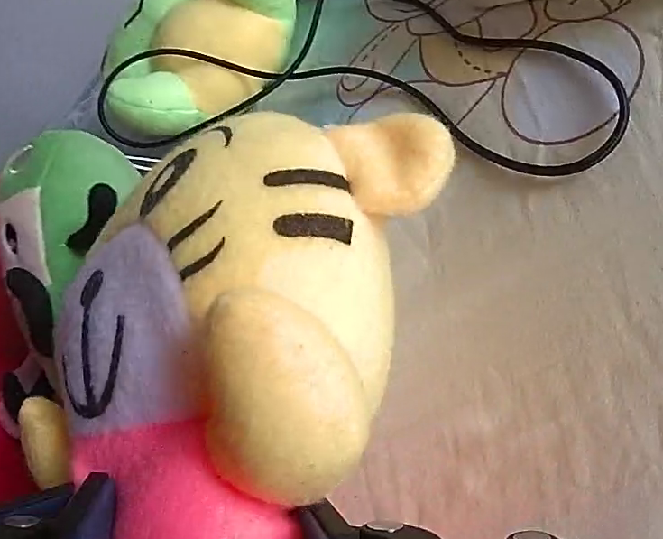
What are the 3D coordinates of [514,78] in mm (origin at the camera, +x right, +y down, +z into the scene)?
(78, -79, 269)

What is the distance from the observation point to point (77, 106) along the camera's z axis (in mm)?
693

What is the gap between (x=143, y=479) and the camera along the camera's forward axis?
5.29 inches

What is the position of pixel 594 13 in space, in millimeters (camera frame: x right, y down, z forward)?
(112, -105, 251)

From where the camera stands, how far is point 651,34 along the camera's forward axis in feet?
0.744

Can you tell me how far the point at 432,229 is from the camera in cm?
26.5

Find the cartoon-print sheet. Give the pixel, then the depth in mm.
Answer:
(653, 331), 183 mm

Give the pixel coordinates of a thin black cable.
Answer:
(473, 106)

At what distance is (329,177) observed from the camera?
14.6cm

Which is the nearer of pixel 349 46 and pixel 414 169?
pixel 414 169

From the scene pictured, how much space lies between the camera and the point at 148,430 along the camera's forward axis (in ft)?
0.455

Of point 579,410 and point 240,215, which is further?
point 579,410

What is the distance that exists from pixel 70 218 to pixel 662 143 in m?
0.222

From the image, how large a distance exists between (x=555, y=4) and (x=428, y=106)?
76 mm

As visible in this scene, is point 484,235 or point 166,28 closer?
point 484,235

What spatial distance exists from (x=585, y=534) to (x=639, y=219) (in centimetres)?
9.8

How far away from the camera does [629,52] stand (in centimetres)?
23.1

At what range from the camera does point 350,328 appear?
0.137 m

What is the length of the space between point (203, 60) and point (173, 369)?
0.924ft
